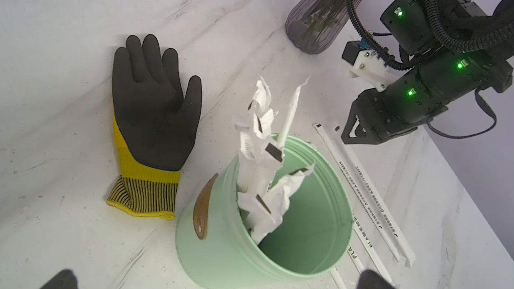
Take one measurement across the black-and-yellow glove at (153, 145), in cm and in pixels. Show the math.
Real size: about 22.3 cm
Edge pixels: (151, 216), (158, 45)
Size in the image = sqrt((158 - 151)^2 + (216 - 45)^2) = 171 px
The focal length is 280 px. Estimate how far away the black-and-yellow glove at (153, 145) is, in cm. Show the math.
Depth = focal length * real size / size in the image = 280 * 22.3 / 171 = 36.5 cm
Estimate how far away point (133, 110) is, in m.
0.347
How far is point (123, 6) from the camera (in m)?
0.442
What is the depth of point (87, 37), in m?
0.390
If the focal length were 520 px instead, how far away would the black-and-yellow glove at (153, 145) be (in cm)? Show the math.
Depth = focal length * real size / size in the image = 520 * 22.3 / 171 = 67.8 cm
